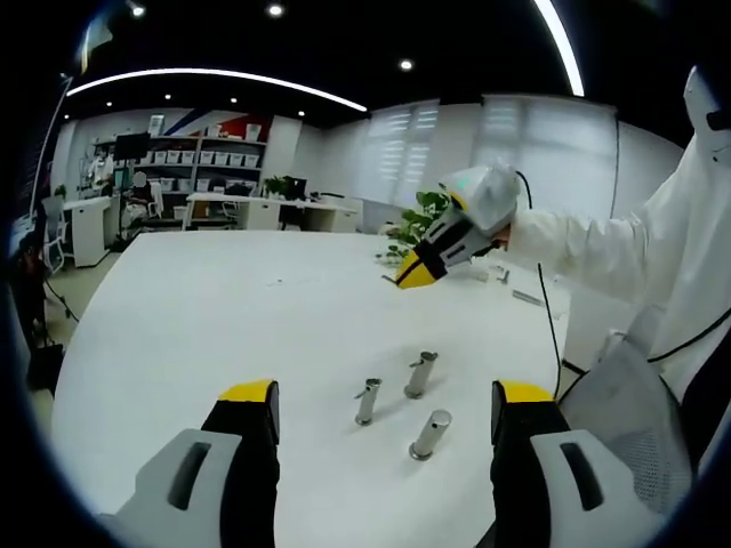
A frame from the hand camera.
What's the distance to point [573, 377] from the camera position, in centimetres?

approx. 159.7 centimetres

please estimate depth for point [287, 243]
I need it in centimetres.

approx. 89.2 centimetres

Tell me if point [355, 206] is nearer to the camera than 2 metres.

nope

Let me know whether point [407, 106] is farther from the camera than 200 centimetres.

yep

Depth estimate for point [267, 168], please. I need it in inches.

approx. 186.2 inches

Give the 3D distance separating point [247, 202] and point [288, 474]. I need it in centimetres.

approx. 321.0 centimetres

